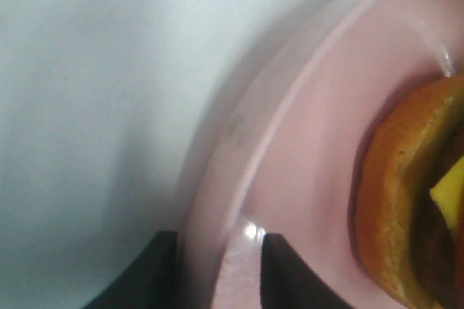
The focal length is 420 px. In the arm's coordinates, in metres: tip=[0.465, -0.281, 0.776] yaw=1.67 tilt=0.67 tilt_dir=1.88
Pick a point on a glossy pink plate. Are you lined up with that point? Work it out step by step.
Glossy pink plate: at (292, 176)
Going straight down, the gripper lands at: (201, 247)
Error right in the image ≈ 0.038 m
Error up in the image ≈ 0.016 m
Image right, in the arm's axes = (cos(yaw), sin(yaw)) = (cos(1.67), sin(1.67)) = (-0.099, 0.995)
Image up, in the arm's axes = (-sin(yaw), cos(yaw)) = (-0.995, -0.099)
Move = error right × image right + error up × image up = 0.038 × (-0.099, 0.995) + 0.016 × (-0.995, -0.099) = (-0.020, 0.036) m
Goal = tip + move = (0.465, -0.281) + (-0.020, 0.036) = (0.445, -0.245) m
Distance to move = √((-0.020)² + 0.036²) = 0.041 m
Lined up (within 0.02 m)? 0.041 ≥ 0.02, so no
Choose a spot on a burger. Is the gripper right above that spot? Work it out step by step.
Burger: at (427, 203)
Going straight down, the gripper lands at: (201, 247)
Error right in the image ≈ 0.080 m
Error up in the image ≈ 0.005 m
Image right, in the arm's axes = (cos(yaw), sin(yaw)) = (cos(1.67), sin(1.67)) = (-0.099, 0.995)
Image up, in the arm's axes = (-sin(yaw), cos(yaw)) = (-0.995, -0.099)
Move = error right × image right + error up × image up = 0.080 × (-0.099, 0.995) + 0.005 × (-0.995, -0.099) = (-0.013, 0.079) m
Goal = tip + move = (0.465, -0.281) + (-0.013, 0.079) = (0.452, -0.202) m
Distance to move = √((-0.013)² + 0.079²) = 0.080 m
Lined up (within 0.02 m)? 0.080 ≥ 0.02, so no
